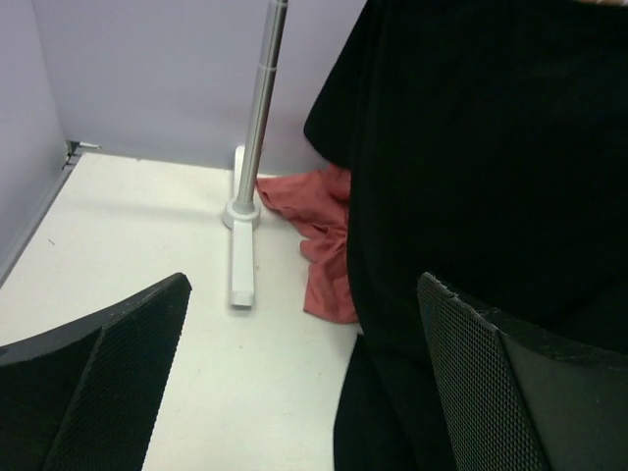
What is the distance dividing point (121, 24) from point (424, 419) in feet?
2.27

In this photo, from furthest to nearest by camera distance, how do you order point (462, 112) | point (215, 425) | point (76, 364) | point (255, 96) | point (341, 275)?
point (341, 275), point (255, 96), point (215, 425), point (462, 112), point (76, 364)

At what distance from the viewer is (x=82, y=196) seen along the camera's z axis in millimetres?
589

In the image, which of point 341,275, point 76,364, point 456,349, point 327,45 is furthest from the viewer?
point 327,45

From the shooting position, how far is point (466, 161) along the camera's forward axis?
1.166 ft

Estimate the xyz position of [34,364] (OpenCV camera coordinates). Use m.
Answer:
(-0.052, 0.023, 0.069)

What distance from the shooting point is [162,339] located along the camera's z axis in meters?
0.12

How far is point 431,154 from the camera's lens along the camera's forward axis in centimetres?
38.0

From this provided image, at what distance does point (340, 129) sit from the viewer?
1.697 feet

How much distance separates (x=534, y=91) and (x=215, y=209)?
48.5cm

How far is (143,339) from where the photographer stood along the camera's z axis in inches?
4.27

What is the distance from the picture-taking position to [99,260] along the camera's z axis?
0.51m

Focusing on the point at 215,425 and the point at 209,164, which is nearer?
the point at 215,425

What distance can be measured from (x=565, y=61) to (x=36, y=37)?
0.69 meters

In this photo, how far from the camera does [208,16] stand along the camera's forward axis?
591 millimetres

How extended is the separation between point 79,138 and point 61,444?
76.0 centimetres

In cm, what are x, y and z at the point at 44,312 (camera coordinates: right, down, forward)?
(-32.1, 8.6, 44.0)

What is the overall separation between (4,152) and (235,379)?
0.44 meters

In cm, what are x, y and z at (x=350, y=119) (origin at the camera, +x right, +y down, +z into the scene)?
(4.0, -15.8, 50.5)

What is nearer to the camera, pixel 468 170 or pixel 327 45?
pixel 468 170

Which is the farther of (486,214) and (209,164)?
(209,164)

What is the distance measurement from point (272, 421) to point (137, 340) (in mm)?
348

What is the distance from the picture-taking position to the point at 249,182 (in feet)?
1.88
